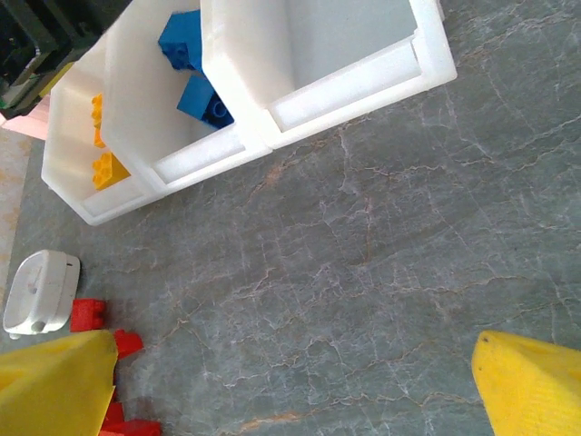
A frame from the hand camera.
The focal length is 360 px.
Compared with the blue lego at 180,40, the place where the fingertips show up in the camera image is lower.
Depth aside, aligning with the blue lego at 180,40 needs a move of 0.096 m to the left and 0.075 m up.
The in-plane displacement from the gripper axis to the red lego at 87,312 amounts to 0.206 m to the left and 0.169 m down.
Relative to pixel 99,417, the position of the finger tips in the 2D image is higher.
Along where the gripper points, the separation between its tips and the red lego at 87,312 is 0.204 m.
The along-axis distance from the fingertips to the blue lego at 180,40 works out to 0.261 m.
